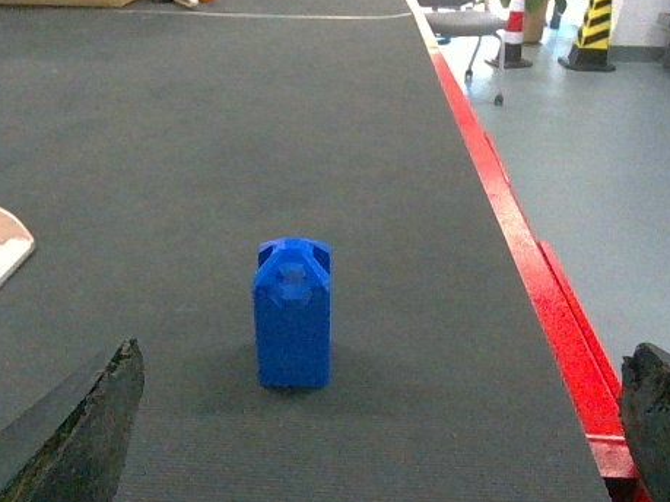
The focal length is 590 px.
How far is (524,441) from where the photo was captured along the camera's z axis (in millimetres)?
349

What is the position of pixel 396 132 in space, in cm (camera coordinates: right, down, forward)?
(8.2, -16.0, 78.2)

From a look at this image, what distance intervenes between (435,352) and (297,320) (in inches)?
4.53

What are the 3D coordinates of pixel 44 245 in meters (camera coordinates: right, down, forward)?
(-0.260, -0.005, 0.518)

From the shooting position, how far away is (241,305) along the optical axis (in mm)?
450

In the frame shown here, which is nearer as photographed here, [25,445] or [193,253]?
[25,445]

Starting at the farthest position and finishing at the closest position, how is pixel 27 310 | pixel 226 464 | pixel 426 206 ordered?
pixel 426 206
pixel 27 310
pixel 226 464

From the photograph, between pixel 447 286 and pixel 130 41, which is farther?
pixel 130 41

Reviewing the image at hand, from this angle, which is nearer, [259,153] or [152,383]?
[152,383]

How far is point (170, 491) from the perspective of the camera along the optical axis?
31.6 centimetres

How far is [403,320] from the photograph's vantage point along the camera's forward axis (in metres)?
0.441

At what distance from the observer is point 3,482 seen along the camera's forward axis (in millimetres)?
68

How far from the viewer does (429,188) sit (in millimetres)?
633

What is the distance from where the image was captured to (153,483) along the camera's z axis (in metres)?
0.319

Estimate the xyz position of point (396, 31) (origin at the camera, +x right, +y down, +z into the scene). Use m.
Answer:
(0.134, -0.481, 1.260)

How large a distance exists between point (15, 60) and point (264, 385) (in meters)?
0.948

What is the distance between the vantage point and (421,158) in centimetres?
70.5

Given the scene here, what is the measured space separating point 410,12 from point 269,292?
4.257 ft

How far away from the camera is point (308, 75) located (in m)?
0.990

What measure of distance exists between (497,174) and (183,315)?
1.324 feet

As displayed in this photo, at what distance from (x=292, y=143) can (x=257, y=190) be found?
0.142m

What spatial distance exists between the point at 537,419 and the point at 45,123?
28.42 inches

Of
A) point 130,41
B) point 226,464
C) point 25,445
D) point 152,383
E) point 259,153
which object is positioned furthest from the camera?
point 130,41
